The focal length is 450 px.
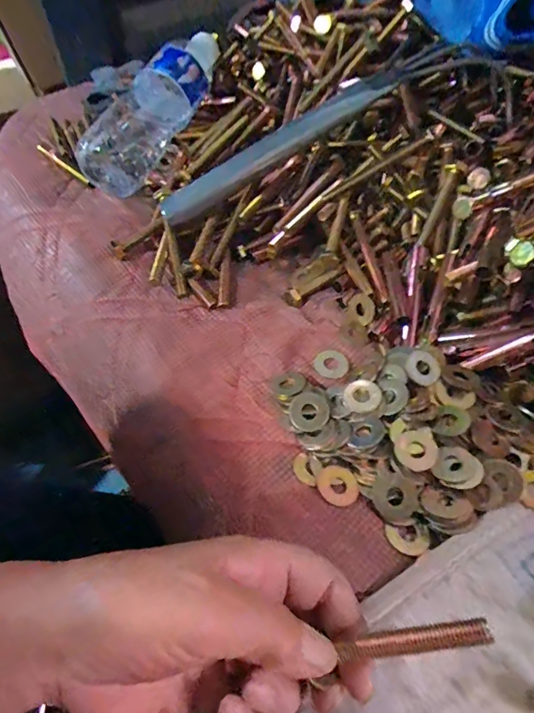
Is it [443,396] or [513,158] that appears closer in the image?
[443,396]

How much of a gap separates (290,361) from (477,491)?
14.4 centimetres

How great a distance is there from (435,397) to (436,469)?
1.90 inches

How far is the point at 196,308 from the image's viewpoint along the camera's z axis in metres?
0.359

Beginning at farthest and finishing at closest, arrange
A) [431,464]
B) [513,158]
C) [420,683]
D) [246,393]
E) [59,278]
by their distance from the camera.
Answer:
[59,278], [513,158], [246,393], [431,464], [420,683]

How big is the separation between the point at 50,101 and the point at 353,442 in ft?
1.837

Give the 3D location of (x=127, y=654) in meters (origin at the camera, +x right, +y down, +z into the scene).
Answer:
(-0.049, 0.104, 0.158)

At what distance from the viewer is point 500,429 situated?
0.915 ft

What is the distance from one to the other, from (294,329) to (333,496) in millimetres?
134

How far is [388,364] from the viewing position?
1.014 ft

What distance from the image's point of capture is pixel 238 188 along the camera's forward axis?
386 millimetres

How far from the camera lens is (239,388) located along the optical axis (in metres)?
0.314

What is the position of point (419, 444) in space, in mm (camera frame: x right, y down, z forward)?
(92, 53, 272)

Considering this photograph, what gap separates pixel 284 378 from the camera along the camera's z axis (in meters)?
0.315

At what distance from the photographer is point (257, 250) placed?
0.399 meters

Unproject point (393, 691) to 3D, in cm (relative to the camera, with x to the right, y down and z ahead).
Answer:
(5.6, 14.8, 20.1)

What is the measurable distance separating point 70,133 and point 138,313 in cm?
29.4

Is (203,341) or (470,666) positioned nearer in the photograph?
(470,666)

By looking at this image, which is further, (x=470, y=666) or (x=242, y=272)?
(x=242, y=272)

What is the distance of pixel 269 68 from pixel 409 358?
0.383m

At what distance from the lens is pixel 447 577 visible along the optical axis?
22.8cm

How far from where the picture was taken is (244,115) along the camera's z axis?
1.475ft

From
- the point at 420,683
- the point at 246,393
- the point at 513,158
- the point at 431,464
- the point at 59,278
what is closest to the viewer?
the point at 420,683
